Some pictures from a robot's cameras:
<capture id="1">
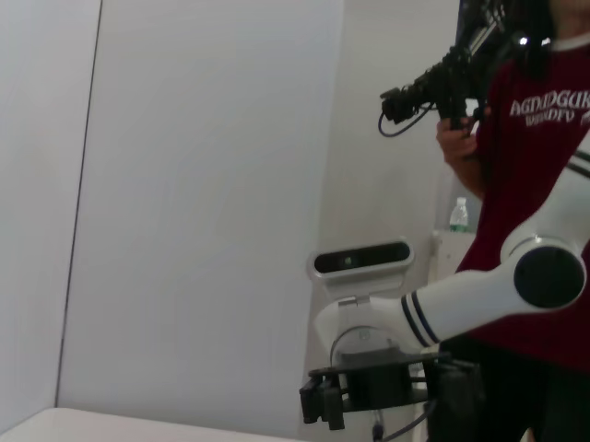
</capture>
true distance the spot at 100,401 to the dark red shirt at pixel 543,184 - 86.5 centimetres
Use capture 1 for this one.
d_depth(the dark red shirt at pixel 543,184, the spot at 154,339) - 14.9 centimetres
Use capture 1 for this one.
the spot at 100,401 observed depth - 90.2 centimetres
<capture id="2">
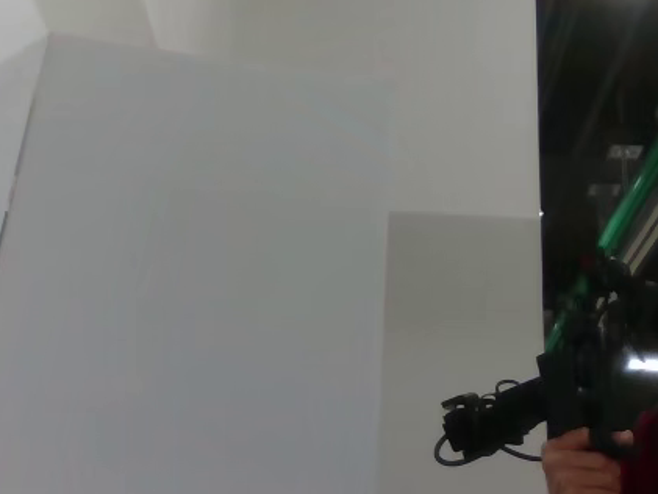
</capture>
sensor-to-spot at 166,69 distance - 104.9 centimetres
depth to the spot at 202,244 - 96.2 centimetres
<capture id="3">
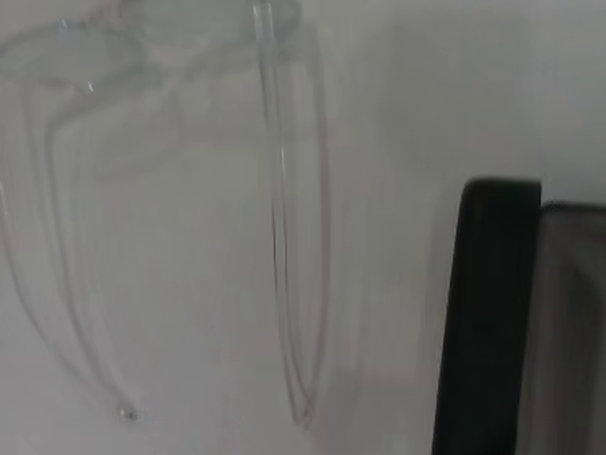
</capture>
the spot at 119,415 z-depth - 37.5 centimetres
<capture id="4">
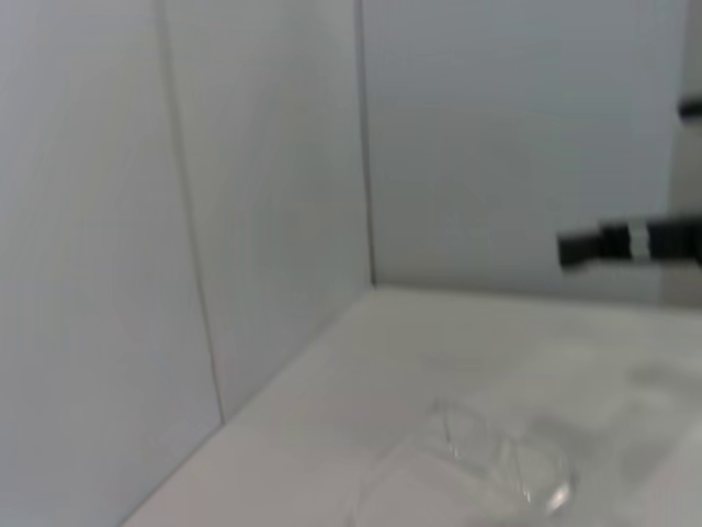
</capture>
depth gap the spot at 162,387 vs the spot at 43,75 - 14.0 centimetres
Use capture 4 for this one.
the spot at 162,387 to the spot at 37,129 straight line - 24.3 centimetres
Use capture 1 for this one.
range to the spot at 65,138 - 84.5 centimetres
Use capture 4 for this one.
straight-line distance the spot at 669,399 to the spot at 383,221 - 43.7 centimetres
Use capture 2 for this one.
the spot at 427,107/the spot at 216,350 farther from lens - the spot at 427,107
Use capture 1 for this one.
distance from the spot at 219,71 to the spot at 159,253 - 31.4 centimetres
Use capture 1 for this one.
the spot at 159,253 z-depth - 90.6 centimetres
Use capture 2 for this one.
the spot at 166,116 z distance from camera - 102.3 centimetres
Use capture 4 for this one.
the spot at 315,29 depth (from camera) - 77.2 centimetres
